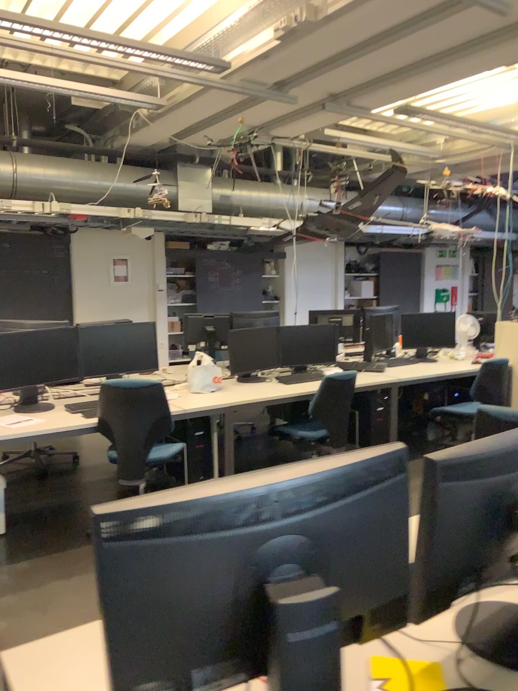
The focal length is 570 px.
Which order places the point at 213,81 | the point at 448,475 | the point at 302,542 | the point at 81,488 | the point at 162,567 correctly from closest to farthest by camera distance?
the point at 162,567 → the point at 302,542 → the point at 448,475 → the point at 213,81 → the point at 81,488

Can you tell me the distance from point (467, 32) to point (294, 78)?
3.71ft

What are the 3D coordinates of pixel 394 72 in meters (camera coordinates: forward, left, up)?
(3.65, -0.85, 1.72)

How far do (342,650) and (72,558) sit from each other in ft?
7.63

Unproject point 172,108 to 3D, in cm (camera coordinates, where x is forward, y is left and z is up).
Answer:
(436, 66, 179)

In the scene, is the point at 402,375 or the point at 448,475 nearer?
the point at 448,475

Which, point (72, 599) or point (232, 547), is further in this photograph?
point (72, 599)

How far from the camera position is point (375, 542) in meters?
1.00

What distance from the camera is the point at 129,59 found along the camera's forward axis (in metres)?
3.26

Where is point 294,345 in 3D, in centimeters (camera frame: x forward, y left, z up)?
(491, -29, -2)

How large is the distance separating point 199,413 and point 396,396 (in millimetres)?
1819

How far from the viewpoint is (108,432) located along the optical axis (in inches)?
126

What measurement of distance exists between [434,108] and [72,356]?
3184mm

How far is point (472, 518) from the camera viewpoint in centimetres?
118

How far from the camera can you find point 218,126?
4910 millimetres

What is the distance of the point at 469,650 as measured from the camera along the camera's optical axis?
48.5 inches

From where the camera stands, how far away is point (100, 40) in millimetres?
3068

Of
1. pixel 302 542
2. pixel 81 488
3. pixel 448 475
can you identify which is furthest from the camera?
pixel 81 488

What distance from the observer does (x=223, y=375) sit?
4.42 m

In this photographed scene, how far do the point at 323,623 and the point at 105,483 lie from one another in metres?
3.58

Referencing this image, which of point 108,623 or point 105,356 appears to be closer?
point 108,623

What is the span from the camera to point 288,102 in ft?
13.7

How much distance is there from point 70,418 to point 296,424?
1.65 meters
